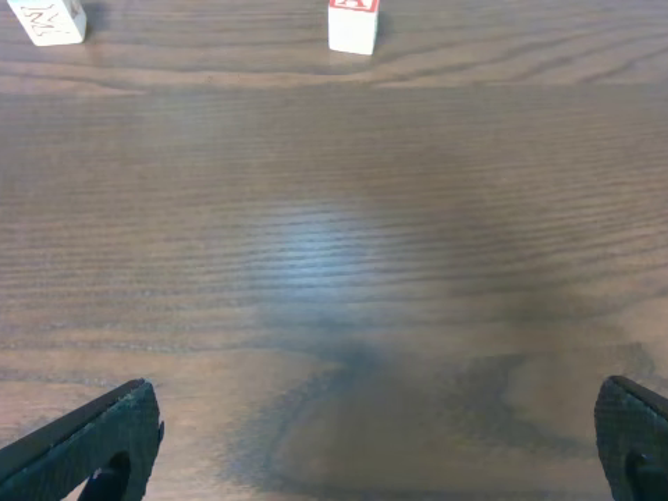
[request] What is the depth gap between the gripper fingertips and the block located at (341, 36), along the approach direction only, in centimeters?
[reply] 26 cm along the approach axis.
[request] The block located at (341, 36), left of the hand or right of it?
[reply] Left, as far as I can tell.
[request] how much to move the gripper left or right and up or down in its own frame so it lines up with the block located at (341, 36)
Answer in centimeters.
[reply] Shift 2 cm left and 7 cm up.
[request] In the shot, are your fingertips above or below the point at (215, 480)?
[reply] In the shot, the fingertips are above the point at (215, 480).
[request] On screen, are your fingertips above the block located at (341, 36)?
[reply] No.
